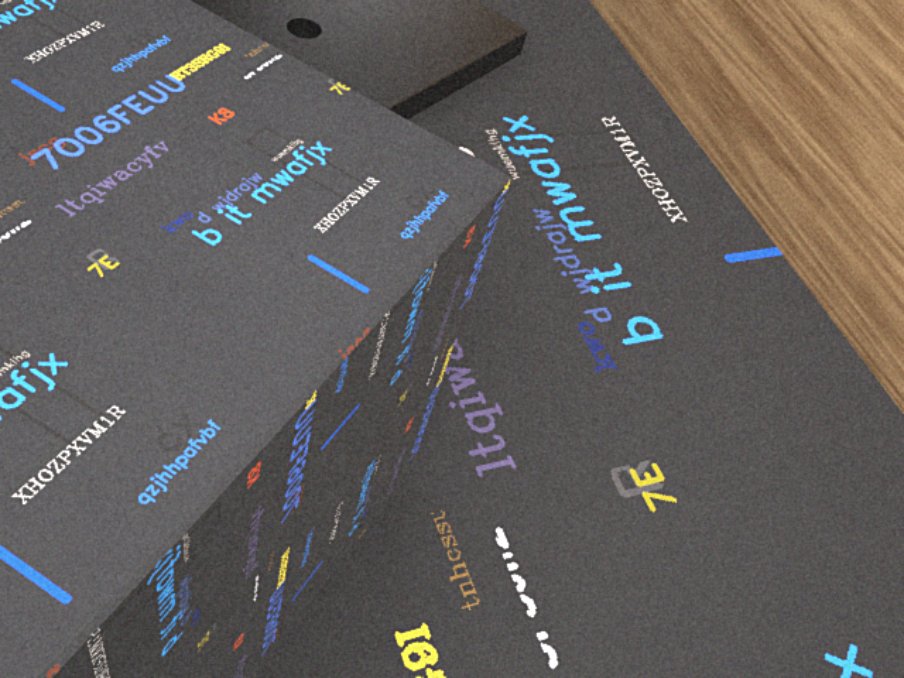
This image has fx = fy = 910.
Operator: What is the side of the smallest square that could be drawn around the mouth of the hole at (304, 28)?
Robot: 12 millimetres
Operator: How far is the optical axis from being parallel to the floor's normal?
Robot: 41 degrees
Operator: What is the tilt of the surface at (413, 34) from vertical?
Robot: 90 degrees
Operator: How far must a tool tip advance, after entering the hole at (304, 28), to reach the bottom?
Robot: 6 millimetres
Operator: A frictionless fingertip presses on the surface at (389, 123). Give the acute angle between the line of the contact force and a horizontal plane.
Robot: 90 degrees
